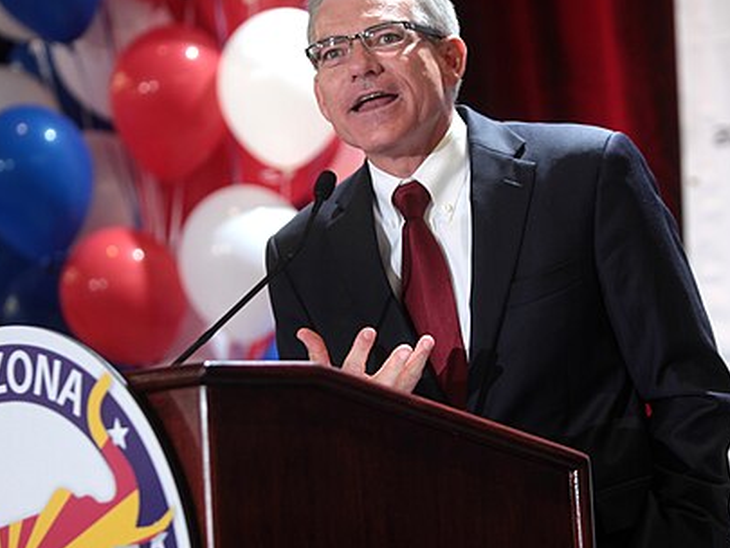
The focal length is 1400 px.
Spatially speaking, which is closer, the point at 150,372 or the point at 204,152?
the point at 150,372

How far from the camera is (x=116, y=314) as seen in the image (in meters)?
3.68

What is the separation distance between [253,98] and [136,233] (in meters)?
0.55

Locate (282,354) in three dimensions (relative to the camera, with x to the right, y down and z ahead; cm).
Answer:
(-14, 13, 233)

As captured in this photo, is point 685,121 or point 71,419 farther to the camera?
point 685,121

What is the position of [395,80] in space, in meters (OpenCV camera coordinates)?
(0.05, -0.30, 2.17)

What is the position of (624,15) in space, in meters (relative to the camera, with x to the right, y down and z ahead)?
(0.72, -0.72, 3.91)

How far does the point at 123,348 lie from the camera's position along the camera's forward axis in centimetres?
376

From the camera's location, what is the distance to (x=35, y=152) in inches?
147

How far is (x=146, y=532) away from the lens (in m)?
1.37

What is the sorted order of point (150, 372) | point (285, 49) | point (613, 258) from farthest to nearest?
point (285, 49)
point (613, 258)
point (150, 372)

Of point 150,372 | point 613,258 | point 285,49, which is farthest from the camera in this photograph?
point 285,49

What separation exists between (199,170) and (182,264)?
0.40 m

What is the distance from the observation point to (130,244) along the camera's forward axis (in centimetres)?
372

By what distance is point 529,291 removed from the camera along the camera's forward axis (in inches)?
80.5

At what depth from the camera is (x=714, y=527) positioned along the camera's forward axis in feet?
6.26

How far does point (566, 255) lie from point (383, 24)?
0.46 m

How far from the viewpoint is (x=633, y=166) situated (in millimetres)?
2102

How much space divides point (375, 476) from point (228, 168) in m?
2.54

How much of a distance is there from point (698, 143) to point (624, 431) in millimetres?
1751

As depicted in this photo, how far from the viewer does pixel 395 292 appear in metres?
2.16

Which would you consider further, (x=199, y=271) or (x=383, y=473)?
(x=199, y=271)

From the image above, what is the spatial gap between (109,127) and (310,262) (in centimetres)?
214
